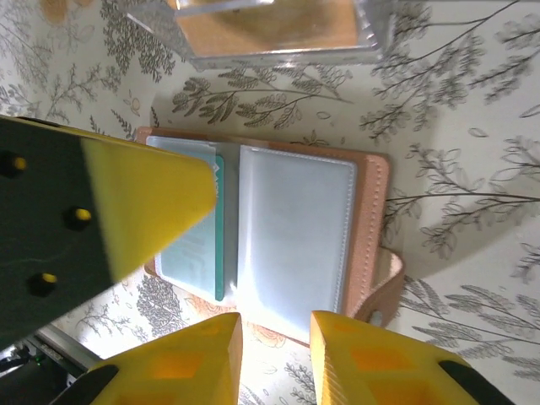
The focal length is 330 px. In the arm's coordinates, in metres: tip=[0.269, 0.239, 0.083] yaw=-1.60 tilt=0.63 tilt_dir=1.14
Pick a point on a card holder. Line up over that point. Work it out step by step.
Card holder: pixel (372, 278)
Going straight down, the gripper lands at: (355, 257)
Error right in the picture ~ 0.007 m
Error up in the picture ~ -0.009 m
Picture right, in the arm's axes = (cos(yaw), sin(yaw)) = (cos(-1.60), sin(-1.60)) = (-0.029, -1.000)
Picture up, in the arm's axes = (-sin(yaw), cos(yaw)) = (1.000, -0.029)
Move = error right * picture right + error up * picture up = 0.007 * (-0.029, -1.000) + (-0.009) * (1.000, -0.029) = (-0.009, -0.007) m
Target = tip + move = (0.269, 0.239) + (-0.009, -0.007) = (0.260, 0.232) m
Length of the move = sqrt((-0.009)**2 + (-0.007)**2) = 0.011 m
Lined up to begin with (within 0.02 m)? 0.011 < 0.02, so yes
